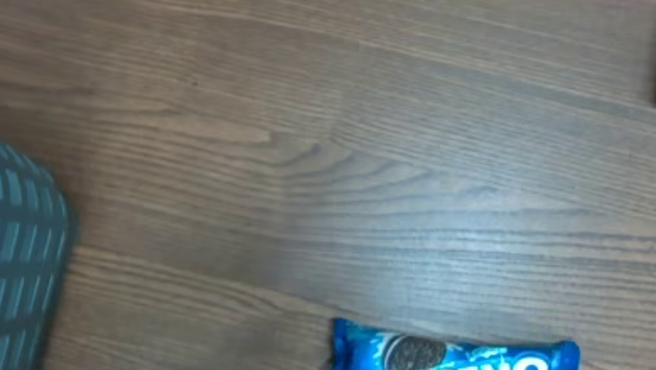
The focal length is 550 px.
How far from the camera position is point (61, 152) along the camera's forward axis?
44.9cm

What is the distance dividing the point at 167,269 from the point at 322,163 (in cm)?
14.8

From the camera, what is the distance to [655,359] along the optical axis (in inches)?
16.43

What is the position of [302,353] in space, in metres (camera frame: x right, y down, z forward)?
(-0.020, 0.132, 0.422)

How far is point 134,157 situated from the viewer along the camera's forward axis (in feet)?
1.469

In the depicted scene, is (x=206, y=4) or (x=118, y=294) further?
(x=206, y=4)

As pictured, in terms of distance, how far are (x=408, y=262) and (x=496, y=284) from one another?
73mm

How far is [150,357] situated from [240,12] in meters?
0.284

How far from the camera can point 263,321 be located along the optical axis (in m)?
0.426

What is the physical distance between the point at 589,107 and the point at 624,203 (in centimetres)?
8.5

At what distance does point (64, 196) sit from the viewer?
44.4 centimetres

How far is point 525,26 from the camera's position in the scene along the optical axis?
46.2 cm

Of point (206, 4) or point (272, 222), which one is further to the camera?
point (206, 4)

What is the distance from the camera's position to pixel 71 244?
426mm

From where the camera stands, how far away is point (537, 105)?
451mm

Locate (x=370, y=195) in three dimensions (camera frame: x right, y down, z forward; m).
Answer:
(0.034, 0.009, 0.441)

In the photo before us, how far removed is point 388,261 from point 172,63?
0.773 ft

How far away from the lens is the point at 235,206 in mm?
441

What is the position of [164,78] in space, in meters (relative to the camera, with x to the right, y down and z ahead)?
(-0.130, -0.084, 0.458)

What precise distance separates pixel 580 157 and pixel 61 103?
42.3cm
